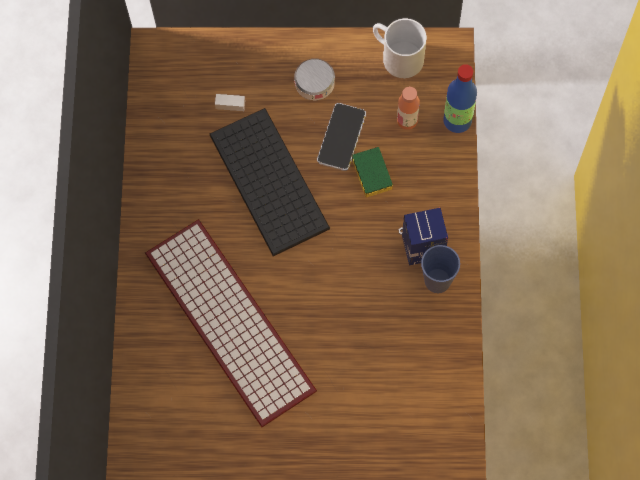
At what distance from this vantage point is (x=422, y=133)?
3.218m

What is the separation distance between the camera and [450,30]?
3.297m

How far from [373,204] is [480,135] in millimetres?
1062

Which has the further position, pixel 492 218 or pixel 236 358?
pixel 492 218

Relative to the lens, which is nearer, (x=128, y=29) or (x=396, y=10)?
(x=128, y=29)

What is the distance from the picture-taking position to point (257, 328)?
120.72 inches

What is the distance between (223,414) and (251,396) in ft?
0.217

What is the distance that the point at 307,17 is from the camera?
384.1 centimetres

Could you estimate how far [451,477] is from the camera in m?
2.973

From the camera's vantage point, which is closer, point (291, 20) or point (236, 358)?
point (236, 358)

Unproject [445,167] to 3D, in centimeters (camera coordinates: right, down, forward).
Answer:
(26.0, -15.0, 319.1)

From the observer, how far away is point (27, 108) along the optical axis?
420.6 cm

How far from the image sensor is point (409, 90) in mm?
3107

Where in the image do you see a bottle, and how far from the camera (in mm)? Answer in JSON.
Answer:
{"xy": [408, 108], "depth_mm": 3128}

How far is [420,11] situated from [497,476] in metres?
1.172

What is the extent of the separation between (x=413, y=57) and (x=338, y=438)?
2.619 feet

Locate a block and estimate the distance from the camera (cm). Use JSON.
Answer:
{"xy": [230, 102], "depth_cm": 322.3}

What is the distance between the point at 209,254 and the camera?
10.228 feet

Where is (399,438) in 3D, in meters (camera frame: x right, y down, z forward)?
(0.155, 0.387, 3.001)
